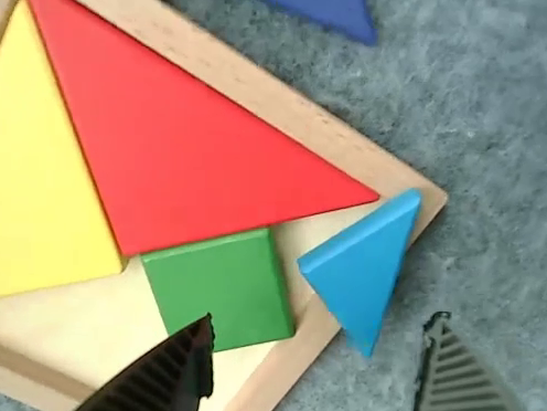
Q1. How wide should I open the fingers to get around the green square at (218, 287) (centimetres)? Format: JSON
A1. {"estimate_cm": 3.6}

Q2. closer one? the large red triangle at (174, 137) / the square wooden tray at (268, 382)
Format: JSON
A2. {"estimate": "large red triangle"}

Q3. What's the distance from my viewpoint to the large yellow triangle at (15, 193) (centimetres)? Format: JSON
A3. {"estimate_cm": 12.5}

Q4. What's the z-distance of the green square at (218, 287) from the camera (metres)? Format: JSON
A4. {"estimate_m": 0.136}

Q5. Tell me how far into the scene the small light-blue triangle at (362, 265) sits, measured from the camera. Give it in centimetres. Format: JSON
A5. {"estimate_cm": 12.3}

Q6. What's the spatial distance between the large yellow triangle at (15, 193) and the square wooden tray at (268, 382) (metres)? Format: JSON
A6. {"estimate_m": 0.088}

